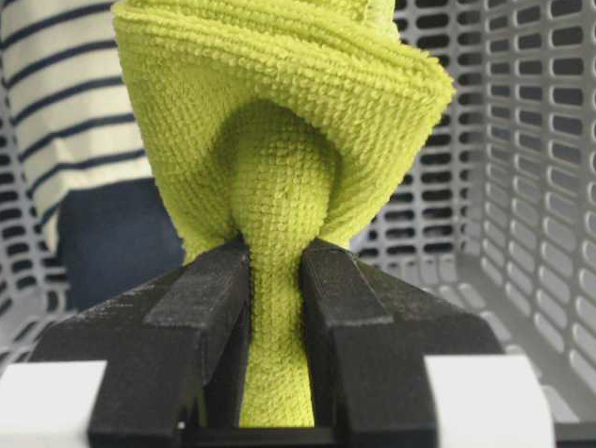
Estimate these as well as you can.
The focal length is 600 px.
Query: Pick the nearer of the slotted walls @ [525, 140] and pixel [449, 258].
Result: The slotted walls @ [525, 140] is closer to the camera.
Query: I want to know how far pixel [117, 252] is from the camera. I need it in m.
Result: Around 0.358 m.
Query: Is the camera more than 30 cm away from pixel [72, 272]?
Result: yep
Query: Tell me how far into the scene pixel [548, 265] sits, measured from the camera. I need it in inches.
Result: It's roughly 13.8 in from the lens.
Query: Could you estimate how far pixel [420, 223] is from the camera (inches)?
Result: Its depth is about 17.6 in.
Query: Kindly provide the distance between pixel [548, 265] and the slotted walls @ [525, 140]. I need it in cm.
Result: Just about 8.7 cm.
